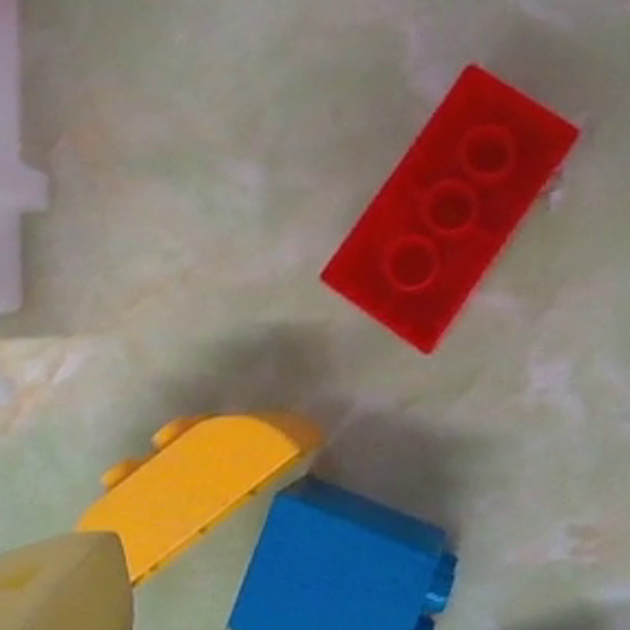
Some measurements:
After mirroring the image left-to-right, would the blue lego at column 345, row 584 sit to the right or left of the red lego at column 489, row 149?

Right.

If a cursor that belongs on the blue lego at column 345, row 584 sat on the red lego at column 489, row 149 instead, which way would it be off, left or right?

Right.

